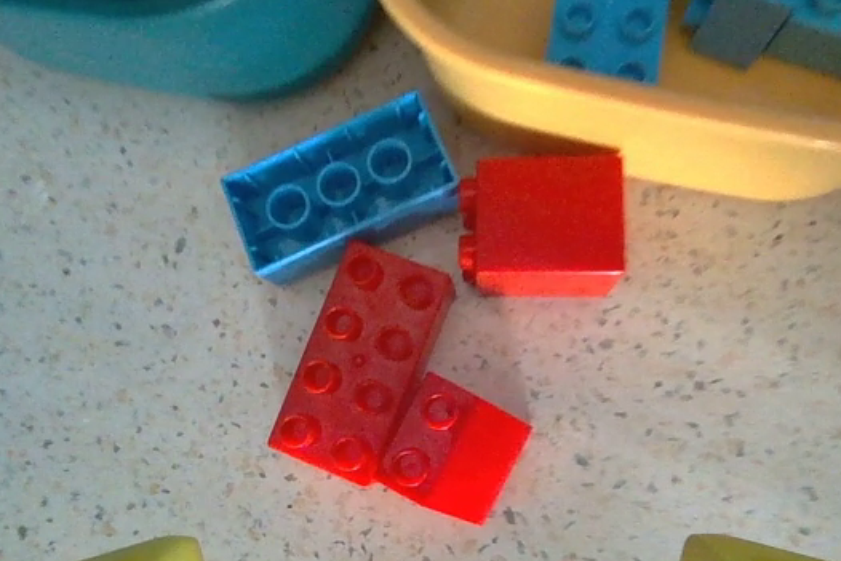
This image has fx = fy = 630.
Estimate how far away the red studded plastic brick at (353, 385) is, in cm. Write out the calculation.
Actual size ≈ 6.2 cm
Edge pixels: (320, 466), (405, 259)
Apparent size = √((405 − 320)² + (466 − 259)²) = 224 px
Depth = focal length × actual size / apparent size = 630 × 6.2 / 224 = 17.4 cm
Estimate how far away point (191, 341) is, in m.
0.202
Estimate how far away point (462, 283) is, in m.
0.194
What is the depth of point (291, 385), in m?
0.176
